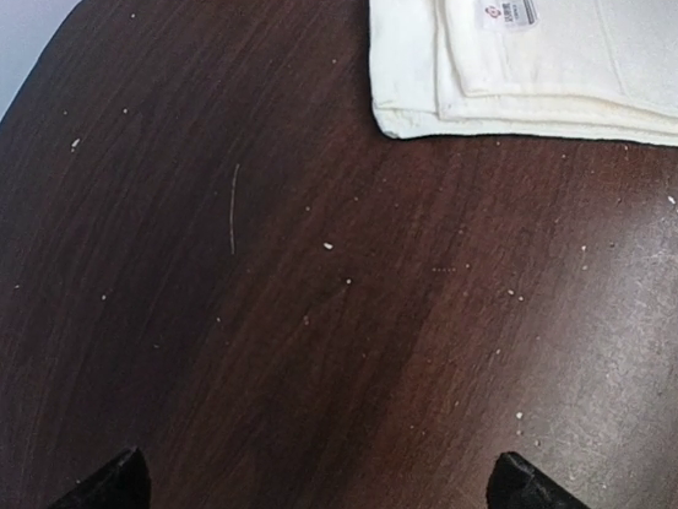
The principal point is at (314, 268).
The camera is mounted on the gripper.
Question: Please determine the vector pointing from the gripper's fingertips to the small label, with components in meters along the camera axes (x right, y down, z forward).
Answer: [0.108, -0.204, 0.104]

